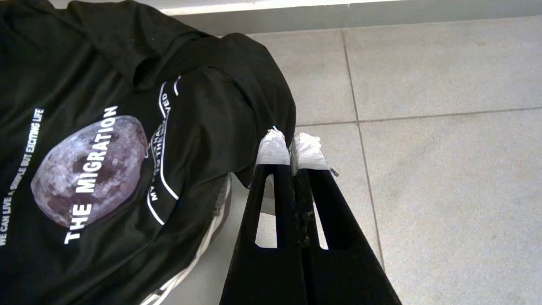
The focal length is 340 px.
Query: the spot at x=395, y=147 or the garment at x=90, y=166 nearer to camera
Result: The garment at x=90, y=166
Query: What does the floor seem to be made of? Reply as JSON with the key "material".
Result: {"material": "ceramic or stone tile"}
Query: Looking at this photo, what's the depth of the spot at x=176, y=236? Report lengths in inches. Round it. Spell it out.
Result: Eleven inches
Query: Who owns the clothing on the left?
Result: The photo can't tell me that.
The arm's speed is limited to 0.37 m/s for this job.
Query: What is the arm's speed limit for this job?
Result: 0.37 m/s
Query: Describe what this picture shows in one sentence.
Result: A black gripper with white-wrapped tips points toward a light grey floor, beside a crumpled black garment printed with white lettering and a purplish moon-like disc.
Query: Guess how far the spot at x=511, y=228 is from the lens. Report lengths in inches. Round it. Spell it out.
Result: Twenty-five inches
